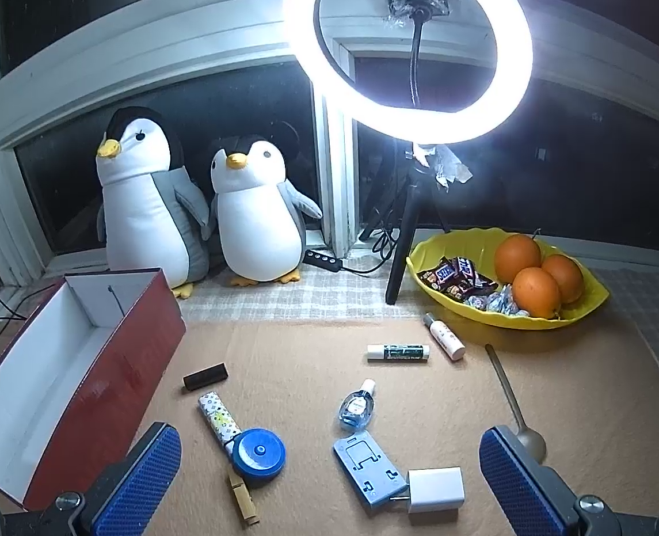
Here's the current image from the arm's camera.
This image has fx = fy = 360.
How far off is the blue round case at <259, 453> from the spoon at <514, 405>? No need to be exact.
Approx. 27 cm
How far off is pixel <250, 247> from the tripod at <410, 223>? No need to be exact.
Approx. 22 cm
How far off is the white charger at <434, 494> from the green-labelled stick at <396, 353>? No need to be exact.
Approx. 17 cm
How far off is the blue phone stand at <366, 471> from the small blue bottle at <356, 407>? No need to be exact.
Approx. 7 cm
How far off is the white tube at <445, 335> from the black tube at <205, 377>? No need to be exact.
Approx. 28 cm
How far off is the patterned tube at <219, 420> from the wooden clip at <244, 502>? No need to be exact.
Approx. 10 cm
